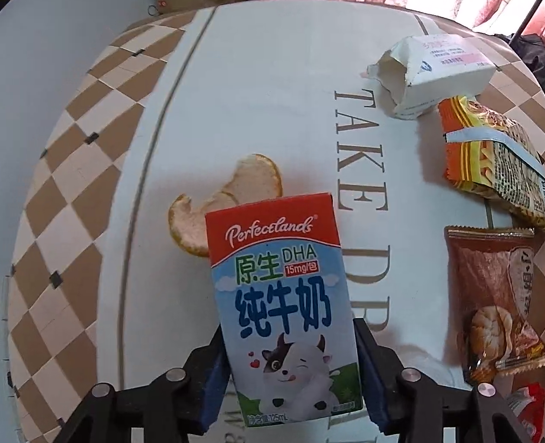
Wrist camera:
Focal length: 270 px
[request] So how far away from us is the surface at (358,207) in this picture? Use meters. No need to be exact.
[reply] About 0.13 m.
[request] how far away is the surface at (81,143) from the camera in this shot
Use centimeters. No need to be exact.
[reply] About 17 cm.
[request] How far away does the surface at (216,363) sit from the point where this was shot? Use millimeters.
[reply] About 77 mm.
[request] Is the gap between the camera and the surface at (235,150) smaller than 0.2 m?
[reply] Yep.
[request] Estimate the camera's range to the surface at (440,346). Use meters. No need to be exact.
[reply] About 0.10 m.
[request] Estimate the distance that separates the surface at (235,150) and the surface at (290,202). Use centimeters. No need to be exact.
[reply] About 8 cm.
